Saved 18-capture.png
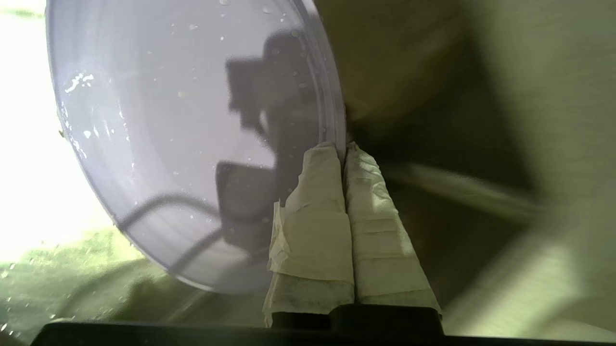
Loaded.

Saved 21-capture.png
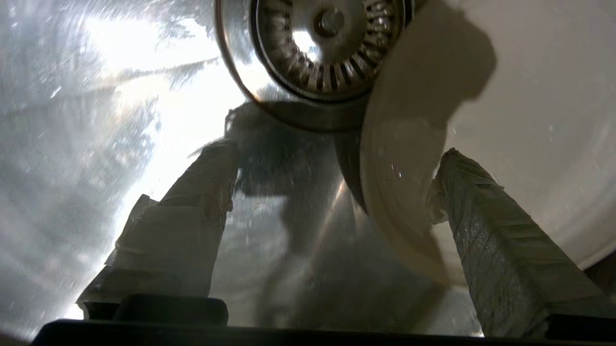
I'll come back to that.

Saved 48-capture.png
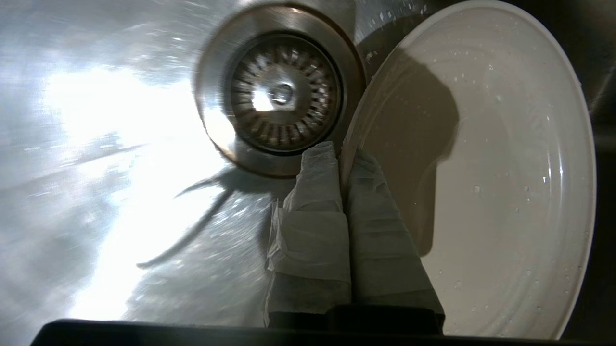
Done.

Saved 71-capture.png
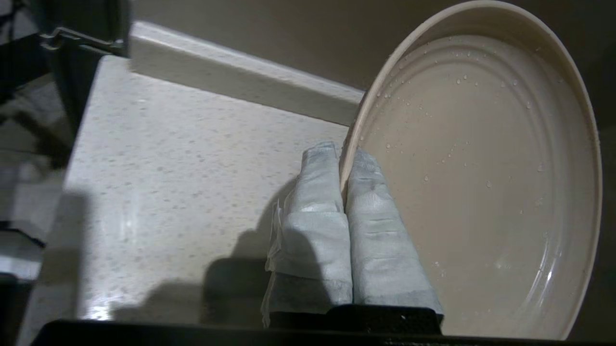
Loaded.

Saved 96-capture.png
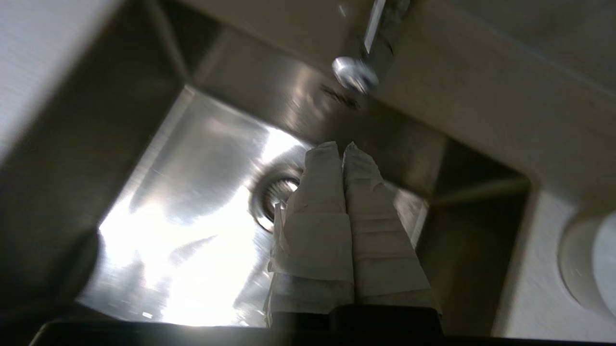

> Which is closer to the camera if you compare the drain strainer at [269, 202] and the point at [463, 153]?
The point at [463, 153].
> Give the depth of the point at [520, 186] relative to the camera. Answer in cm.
Approximately 39.8cm.
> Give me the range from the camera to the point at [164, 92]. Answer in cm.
Approximately 49.8cm.
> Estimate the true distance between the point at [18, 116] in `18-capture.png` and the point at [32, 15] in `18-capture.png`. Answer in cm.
Approximately 8.6cm.
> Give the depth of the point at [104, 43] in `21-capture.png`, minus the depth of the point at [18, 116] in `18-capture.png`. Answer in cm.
-10.2cm.
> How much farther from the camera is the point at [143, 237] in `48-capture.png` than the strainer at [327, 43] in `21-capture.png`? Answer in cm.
5.1cm.
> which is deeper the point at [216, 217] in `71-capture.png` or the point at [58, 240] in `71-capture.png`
The point at [216, 217] in `71-capture.png`.
